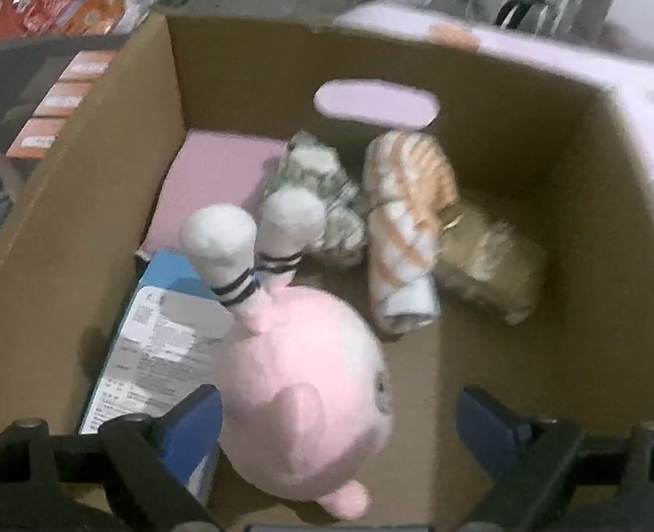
The depth of the point at column 424, row 276 is 10.0 inches.
From the camera's viewpoint, the closer of the point at column 101, row 477 and the cardboard box @ column 653, row 253 is the point at column 101, row 477.
From the viewpoint of this photo, the point at column 423, row 205 is 10.8 inches away.
The distance separating the point at column 424, row 276 and the cardboard box @ column 653, row 253 is roughly 4.8 inches.
The point at column 309, row 423 and the point at column 54, row 193 differ in depth, and the closer of them is the point at column 309, row 423.
Comparing the point at column 455, row 354 and the point at column 35, row 47, the smaller distance from the camera belongs to the point at column 455, row 354.
